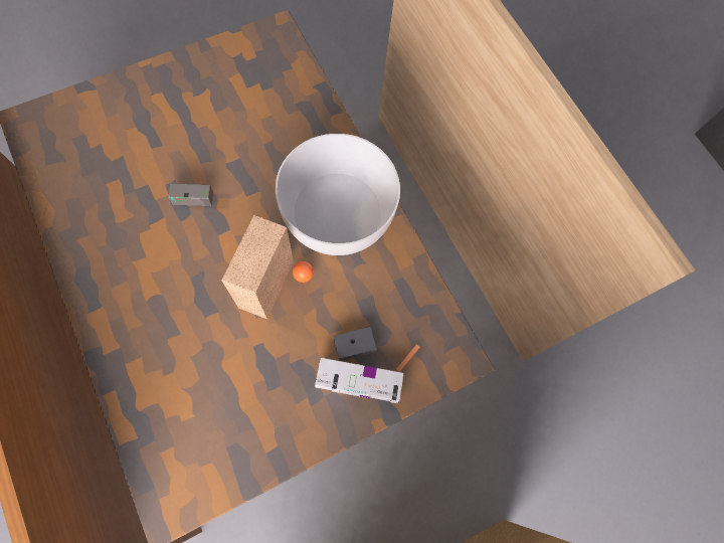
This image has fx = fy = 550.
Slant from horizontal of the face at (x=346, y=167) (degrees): 65
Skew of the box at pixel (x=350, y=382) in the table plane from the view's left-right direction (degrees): 10
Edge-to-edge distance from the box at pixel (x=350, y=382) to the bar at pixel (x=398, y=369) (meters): 0.006
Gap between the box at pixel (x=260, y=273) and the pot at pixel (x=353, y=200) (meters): 0.021
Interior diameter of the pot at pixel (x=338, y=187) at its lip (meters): 0.220
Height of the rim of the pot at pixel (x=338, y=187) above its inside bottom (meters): 0.105
